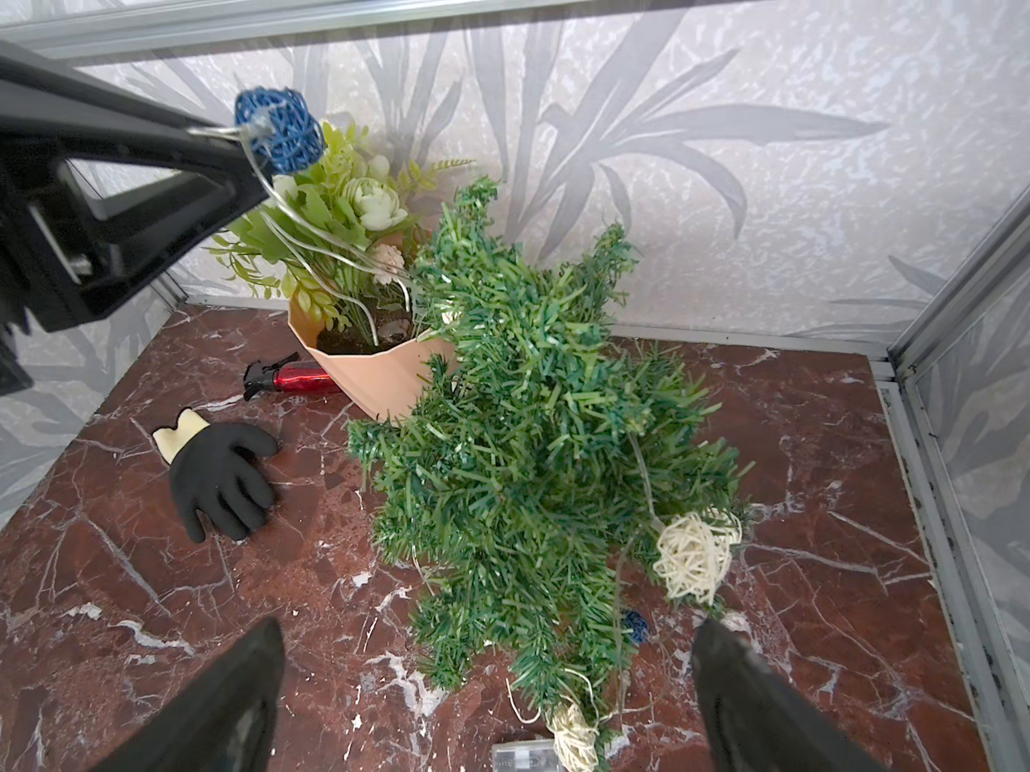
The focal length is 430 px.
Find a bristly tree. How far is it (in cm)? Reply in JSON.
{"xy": [524, 426], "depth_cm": 18.9}
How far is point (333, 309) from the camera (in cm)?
50.9
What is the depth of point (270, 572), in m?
0.510
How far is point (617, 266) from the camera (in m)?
0.247
